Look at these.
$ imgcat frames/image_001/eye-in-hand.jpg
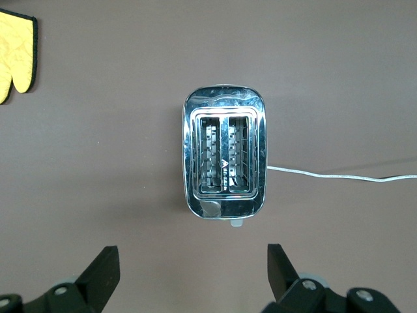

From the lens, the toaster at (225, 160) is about 47 cm away.
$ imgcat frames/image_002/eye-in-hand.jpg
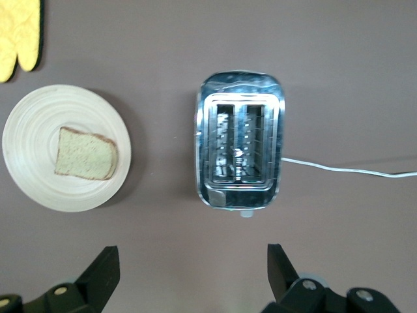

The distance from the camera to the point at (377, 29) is 59 cm.
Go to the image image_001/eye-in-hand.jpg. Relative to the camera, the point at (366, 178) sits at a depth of 65 cm.
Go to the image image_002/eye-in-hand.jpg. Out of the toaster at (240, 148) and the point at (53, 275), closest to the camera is the toaster at (240, 148).
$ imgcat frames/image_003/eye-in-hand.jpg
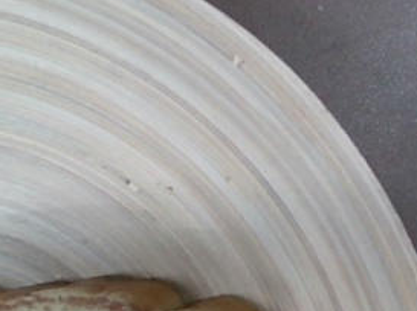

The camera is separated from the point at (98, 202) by 17 cm.
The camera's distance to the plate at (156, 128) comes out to 16 cm.
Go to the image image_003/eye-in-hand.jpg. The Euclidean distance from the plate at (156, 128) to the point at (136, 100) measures 1 cm.
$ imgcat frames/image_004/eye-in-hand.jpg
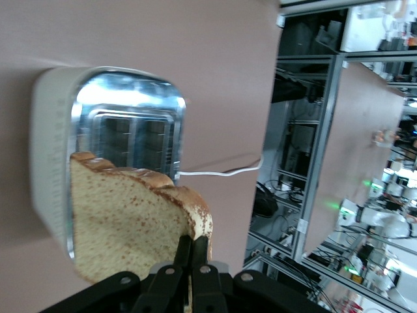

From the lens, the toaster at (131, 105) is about 29 cm away.
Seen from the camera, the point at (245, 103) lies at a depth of 74 cm.
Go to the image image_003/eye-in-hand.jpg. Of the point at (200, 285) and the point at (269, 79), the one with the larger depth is the point at (200, 285).
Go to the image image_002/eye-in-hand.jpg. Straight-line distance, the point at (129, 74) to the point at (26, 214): 46 cm.
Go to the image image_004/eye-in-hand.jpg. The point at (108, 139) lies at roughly 29 cm from the camera.
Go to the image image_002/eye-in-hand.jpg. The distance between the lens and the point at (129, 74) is 61 cm.
